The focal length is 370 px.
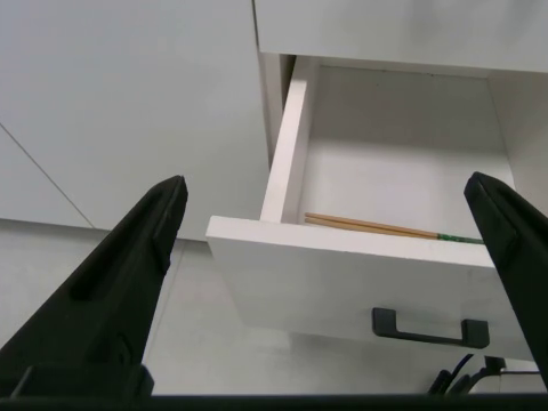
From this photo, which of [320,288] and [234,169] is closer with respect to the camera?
[320,288]

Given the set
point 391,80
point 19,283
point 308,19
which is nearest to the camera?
point 308,19

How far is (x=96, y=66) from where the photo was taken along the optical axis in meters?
0.39

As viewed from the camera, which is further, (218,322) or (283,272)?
(218,322)

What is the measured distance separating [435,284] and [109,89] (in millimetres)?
385

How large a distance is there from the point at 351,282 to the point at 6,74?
416mm

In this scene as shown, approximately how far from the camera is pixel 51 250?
91.8 cm

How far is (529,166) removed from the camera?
0.48m

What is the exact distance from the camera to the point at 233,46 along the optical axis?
0.35 m

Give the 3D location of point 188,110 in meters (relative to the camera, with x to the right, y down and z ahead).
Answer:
(-0.093, -0.105, 0.416)

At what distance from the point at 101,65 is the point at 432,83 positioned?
53.5cm

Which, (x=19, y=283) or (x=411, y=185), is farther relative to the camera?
(x=19, y=283)

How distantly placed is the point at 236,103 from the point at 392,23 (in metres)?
0.17

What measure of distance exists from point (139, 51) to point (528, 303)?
0.38 metres

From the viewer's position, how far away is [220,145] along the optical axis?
45.2 cm

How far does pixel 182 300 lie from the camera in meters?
0.85

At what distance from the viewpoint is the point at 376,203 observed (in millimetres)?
522

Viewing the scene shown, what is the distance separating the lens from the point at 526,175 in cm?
48.4

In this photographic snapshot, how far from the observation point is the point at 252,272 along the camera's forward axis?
1.174 feet

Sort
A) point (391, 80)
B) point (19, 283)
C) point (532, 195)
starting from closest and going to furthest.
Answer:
point (532, 195), point (391, 80), point (19, 283)

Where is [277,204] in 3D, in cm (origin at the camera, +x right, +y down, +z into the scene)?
(0.5, 0.0, 37.7)

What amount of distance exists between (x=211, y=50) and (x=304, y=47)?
0.09 metres

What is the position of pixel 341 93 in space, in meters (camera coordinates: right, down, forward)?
(0.121, -0.199, 0.650)
